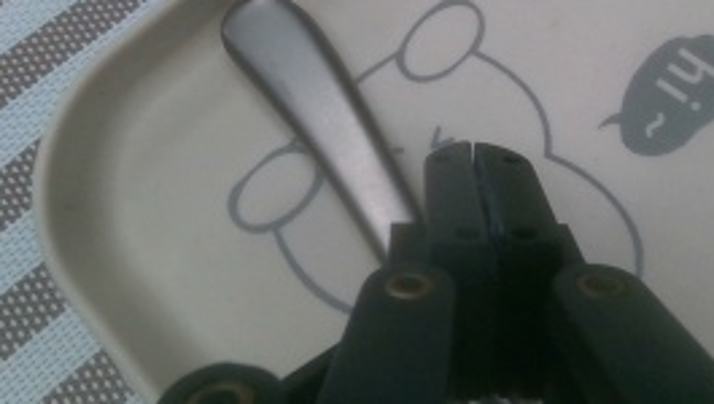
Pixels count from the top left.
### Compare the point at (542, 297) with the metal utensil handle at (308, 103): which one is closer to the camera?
That would be the point at (542, 297).

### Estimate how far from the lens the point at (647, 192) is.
About 11.4 cm from the camera.

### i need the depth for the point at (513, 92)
It's about 12.0 cm away.

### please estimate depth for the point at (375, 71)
That's 12.4 cm.

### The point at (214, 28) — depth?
12.7 cm or so.

